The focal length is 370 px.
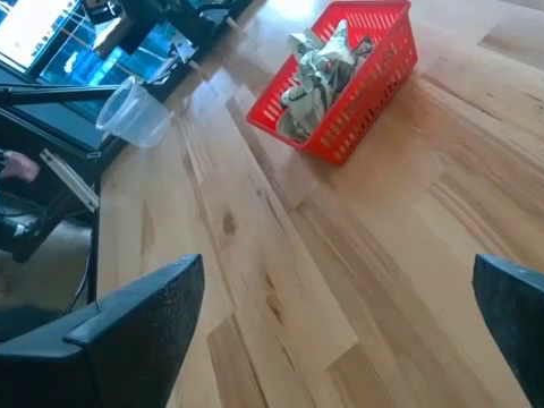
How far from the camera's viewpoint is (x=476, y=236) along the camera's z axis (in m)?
0.223

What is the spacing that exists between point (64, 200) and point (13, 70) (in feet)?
8.135

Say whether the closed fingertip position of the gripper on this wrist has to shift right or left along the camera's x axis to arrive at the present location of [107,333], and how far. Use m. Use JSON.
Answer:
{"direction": "left", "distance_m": 0.049}

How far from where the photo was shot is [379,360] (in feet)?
0.757

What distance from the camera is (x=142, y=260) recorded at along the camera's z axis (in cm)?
50.3

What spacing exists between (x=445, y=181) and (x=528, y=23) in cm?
14.5

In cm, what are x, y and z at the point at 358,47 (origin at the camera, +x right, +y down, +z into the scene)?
(8.3, -14.9, 34.2)

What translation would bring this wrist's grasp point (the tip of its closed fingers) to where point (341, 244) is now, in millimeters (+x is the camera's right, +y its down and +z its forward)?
(36, 14, 186)

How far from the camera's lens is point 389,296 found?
246 millimetres

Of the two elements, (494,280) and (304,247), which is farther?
(304,247)

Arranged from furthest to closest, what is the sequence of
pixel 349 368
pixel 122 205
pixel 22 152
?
pixel 22 152 > pixel 122 205 > pixel 349 368

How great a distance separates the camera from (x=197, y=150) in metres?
0.545

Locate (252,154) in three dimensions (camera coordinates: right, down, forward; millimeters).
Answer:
(-22, -59, 444)

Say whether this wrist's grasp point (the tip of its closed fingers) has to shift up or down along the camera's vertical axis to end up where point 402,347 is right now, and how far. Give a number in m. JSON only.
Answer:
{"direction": "down", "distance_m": 0.072}

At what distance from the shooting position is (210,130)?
1.796 ft

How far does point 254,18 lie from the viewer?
2.084 ft

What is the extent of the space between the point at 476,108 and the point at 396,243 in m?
0.120

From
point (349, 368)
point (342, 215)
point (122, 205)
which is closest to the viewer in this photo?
point (349, 368)

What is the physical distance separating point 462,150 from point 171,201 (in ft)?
1.274

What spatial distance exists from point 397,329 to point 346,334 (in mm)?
39

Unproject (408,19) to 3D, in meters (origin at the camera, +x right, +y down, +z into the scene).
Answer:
(0.112, -0.151, 0.290)

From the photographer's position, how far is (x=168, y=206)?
524mm

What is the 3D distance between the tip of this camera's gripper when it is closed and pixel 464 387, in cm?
14.6

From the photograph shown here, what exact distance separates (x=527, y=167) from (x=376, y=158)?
0.117m

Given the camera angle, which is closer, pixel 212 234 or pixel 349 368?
pixel 349 368

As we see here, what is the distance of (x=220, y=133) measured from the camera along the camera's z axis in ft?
1.719

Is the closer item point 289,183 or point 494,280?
point 494,280
